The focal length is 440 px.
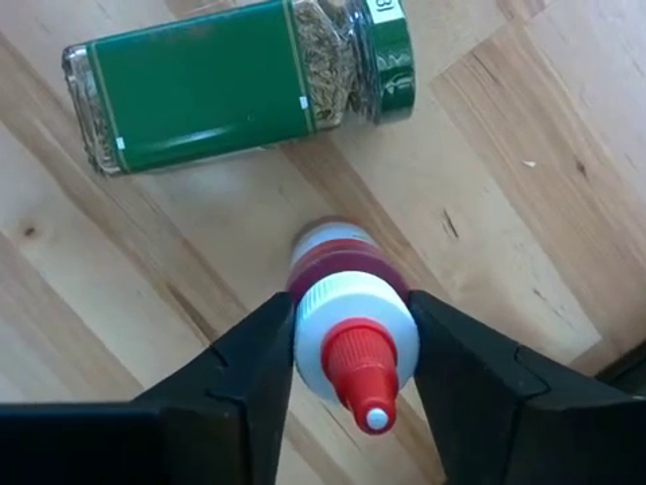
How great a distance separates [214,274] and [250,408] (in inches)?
5.11

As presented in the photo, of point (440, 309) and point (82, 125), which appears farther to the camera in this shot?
point (82, 125)

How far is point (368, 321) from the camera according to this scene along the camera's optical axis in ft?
0.298

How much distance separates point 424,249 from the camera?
18.8 cm

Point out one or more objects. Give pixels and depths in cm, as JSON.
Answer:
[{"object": "small upright red-capped white bottle", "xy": [347, 324], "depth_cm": 9.0}]

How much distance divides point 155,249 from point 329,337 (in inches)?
4.71

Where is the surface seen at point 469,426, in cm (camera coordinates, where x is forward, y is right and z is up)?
(7.4, 2.5, -3.1)

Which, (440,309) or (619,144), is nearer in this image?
(440,309)

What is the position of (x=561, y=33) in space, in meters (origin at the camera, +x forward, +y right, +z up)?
(0.176, 0.096, 0.084)

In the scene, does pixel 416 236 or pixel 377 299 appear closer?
pixel 377 299

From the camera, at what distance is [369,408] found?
0.247 feet

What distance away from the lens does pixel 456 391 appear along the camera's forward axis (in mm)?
78

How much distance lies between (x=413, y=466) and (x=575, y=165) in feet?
0.499

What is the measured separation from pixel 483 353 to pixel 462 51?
14.4 centimetres

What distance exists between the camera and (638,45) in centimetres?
17.8

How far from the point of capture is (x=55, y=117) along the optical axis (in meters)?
0.173

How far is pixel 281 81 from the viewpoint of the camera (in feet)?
0.441

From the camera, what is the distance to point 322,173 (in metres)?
0.181
